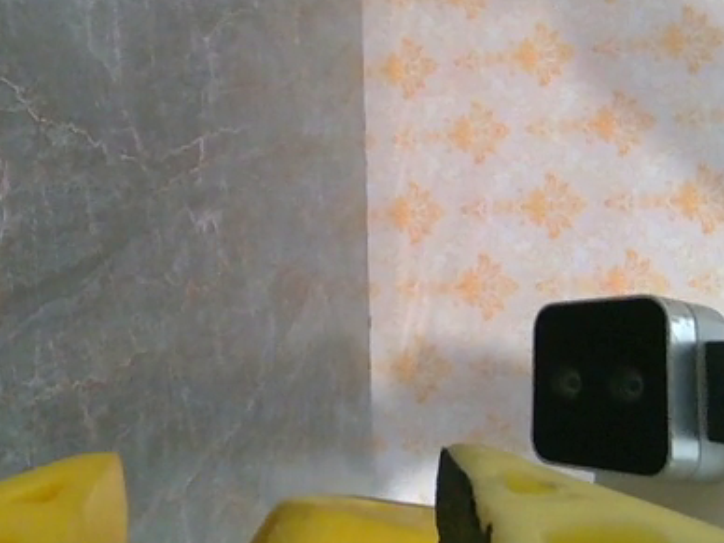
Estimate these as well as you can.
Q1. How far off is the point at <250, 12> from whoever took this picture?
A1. 34.6cm from the camera.

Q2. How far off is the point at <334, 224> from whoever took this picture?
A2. 51.6cm from the camera.

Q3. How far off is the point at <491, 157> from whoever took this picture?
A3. 68.8cm from the camera.

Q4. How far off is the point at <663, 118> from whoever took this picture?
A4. 66.2cm from the camera.

